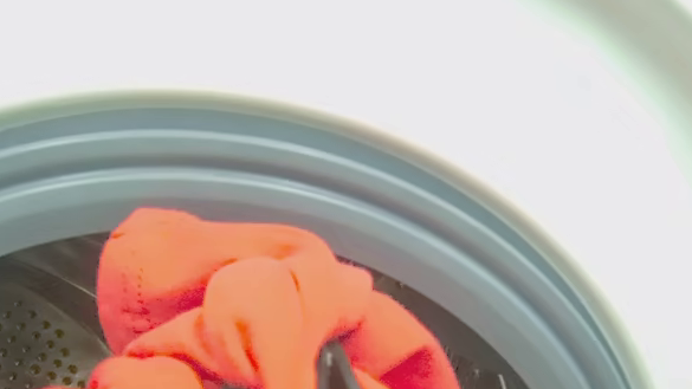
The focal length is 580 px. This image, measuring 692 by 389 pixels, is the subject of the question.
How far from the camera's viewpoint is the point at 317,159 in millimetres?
160

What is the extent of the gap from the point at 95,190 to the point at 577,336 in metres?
0.15

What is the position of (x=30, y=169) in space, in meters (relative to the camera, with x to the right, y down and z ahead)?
(-0.084, -0.007, 0.148)

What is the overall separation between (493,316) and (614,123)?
0.06 metres

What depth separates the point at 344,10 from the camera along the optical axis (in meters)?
0.15

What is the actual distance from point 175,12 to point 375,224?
76mm

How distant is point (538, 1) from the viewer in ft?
0.52

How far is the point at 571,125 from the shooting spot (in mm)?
170

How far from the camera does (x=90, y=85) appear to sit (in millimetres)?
148

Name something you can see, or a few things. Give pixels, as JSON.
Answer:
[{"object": "drum", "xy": [5, 344]}]

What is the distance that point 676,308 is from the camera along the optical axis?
189 millimetres

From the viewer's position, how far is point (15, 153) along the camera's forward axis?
14.8cm

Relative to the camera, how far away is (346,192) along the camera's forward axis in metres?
0.16

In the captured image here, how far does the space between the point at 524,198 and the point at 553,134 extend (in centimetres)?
1.9

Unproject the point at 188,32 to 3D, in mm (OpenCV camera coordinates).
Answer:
(-40, -41, 149)
